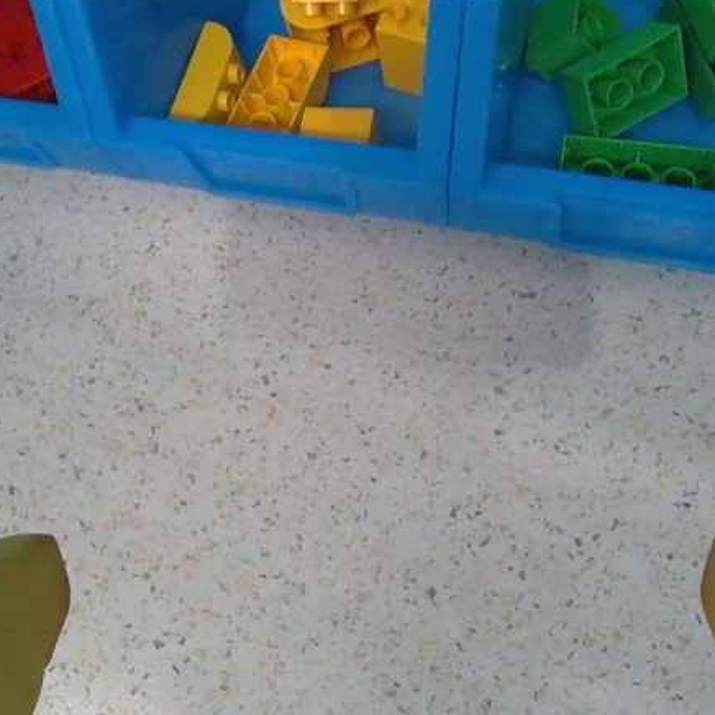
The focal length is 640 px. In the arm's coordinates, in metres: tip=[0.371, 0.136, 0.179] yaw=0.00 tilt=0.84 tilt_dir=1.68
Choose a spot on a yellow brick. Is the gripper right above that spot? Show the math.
Yellow brick: pixel (322, 123)
Going straight down, the gripper lands at: (436, 576)
Gap right in the picture ≈ -0.041 m
Gap up in the picture ≈ 0.186 m
Picture right, in the arm's axes = (cos(yaw), sin(yaw)) = (cos(0.00), sin(0.00)) = (1.000, 0.000)
Picture up, in the arm's axes = (-sin(yaw), cos(yaw)) = (0.000, 1.000)
Move = gap right * picture right + gap up * picture up = -0.041 * (1.000, 0.000) + 0.186 * (0.000, 1.000) = (-0.041, 0.186) m
Target = tip + move = (0.371, 0.136) + (-0.041, 0.186) = (0.330, 0.322) m
Distance to move = sqrt((-0.041)^2 + 0.186^2) = 0.190 m
Lined up (within 0.02 m)? 0.190 >= 0.02, so no
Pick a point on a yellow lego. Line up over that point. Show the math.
Yellow lego: pixel (215, 74)
Going straight down, the gripper lands at: (436, 576)
Gap right in the picture ≈ -0.092 m
Gap up in the picture ≈ 0.219 m
Picture right, in the arm's axes = (cos(yaw), sin(yaw)) = (cos(0.00), sin(0.00)) = (1.000, 0.000)
Picture up, in the arm's axes = (-sin(yaw), cos(yaw)) = (0.000, 1.000)
Move = gap right * picture right + gap up * picture up = -0.092 * (1.000, 0.000) + 0.219 * (0.000, 1.000) = (-0.092, 0.219) m
Target = tip + move = (0.371, 0.136) + (-0.092, 0.219) = (0.279, 0.355) m
Distance to move = sqrt((-0.092)^2 + 0.219^2) = 0.238 m
Lined up before the move (within 0.02 m)? 0.238 >= 0.02, so no
